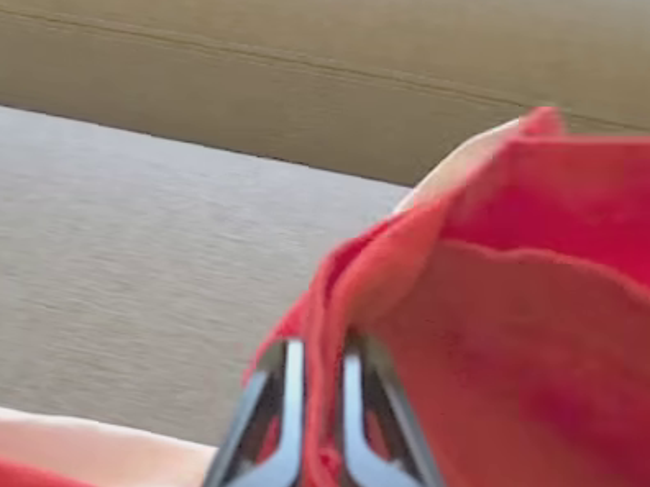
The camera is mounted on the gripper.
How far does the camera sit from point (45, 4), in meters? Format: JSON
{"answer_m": 0.465}
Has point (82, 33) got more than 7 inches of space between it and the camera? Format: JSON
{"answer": true}
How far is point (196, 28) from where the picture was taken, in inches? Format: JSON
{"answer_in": 17.7}
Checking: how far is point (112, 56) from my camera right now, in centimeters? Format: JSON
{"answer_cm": 46.2}
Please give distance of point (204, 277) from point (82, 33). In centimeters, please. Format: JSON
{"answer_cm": 25.9}
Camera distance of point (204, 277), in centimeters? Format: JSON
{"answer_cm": 26.0}
